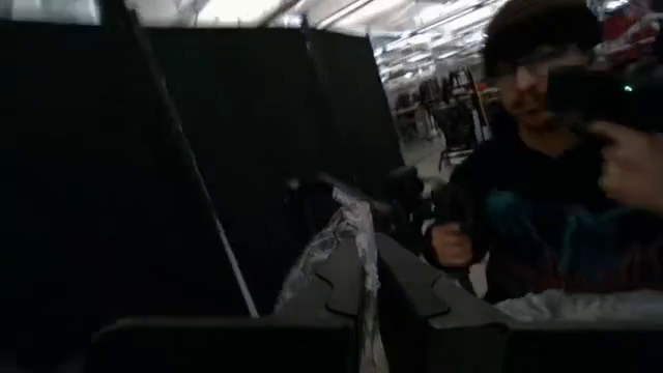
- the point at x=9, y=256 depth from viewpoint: 51.4 centimeters
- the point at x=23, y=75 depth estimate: 56.6 centimeters
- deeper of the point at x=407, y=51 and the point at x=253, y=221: the point at x=407, y=51
